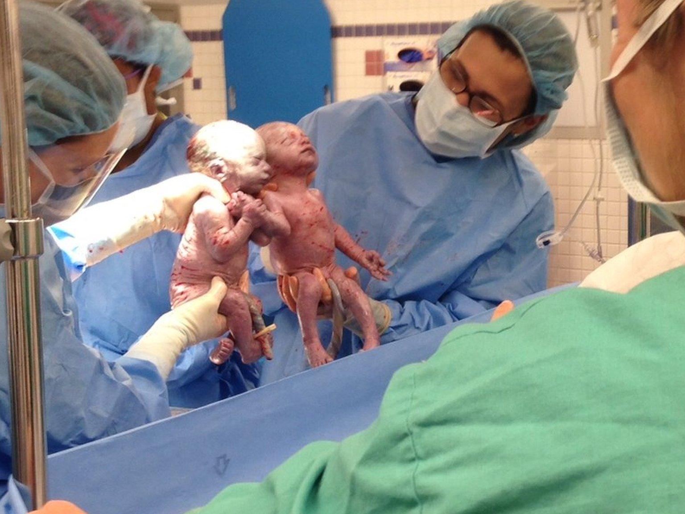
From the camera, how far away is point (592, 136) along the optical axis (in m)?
3.19

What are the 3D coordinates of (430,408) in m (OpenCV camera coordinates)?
(0.07, 0.11, 0.68)

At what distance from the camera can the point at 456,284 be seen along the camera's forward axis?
8.42 feet

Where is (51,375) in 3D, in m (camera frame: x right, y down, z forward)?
(-0.48, 0.20, 1.46)

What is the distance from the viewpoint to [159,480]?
1.48m

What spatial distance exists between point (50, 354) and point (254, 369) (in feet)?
2.94

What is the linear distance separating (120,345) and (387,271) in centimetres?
73

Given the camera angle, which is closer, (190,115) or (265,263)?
(265,263)

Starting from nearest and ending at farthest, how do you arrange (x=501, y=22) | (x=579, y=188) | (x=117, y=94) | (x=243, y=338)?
(x=117, y=94) < (x=243, y=338) < (x=501, y=22) < (x=579, y=188)

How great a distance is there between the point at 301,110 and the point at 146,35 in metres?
1.37

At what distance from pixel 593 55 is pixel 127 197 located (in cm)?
173

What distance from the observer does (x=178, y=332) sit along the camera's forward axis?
1938mm

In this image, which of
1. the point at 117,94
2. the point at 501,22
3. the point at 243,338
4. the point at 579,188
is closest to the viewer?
the point at 117,94

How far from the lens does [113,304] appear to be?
234cm

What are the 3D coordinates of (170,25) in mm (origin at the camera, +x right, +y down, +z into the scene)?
(-505, -677, 2591)

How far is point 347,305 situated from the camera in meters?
2.25

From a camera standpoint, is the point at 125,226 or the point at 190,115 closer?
the point at 125,226

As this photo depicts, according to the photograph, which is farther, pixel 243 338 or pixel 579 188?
pixel 579 188

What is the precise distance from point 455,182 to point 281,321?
680 mm

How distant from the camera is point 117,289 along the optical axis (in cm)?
236

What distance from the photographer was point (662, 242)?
1713 mm

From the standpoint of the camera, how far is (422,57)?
3.64m

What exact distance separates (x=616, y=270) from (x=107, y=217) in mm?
1033
